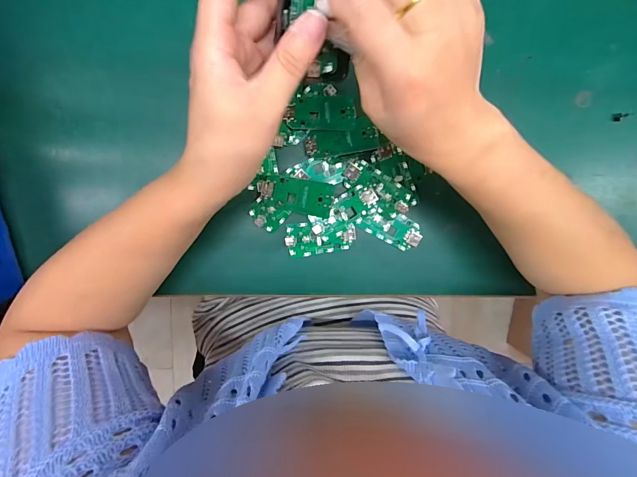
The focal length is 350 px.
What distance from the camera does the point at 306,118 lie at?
0.303m

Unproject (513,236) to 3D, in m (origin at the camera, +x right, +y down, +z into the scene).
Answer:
(0.152, -0.002, 0.271)

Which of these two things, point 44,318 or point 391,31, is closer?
point 391,31

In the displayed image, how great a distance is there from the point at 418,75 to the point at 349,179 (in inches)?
6.02

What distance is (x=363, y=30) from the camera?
15.9 cm

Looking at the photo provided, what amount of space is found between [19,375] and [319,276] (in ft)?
0.766

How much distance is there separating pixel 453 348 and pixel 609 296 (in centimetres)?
11.6

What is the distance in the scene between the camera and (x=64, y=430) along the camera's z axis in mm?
189

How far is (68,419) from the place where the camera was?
0.194 m

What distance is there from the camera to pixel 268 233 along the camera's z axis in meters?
0.323

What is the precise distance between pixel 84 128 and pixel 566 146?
0.444 meters

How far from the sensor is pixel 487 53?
0.327m

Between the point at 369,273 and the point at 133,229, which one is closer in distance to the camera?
the point at 133,229

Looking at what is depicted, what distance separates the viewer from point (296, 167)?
1.035ft

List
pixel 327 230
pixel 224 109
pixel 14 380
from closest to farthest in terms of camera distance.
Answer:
pixel 224 109, pixel 14 380, pixel 327 230

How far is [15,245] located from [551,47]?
512mm

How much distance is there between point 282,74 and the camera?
181 millimetres

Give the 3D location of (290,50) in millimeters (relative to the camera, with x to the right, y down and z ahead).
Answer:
(-14, -96, 178)

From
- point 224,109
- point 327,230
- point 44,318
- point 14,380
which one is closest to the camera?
point 224,109

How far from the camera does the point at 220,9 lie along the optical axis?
7.00 inches

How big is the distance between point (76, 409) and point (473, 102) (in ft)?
0.938

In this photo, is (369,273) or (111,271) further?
(369,273)

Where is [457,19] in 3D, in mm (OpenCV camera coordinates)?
(66, -104, 165)
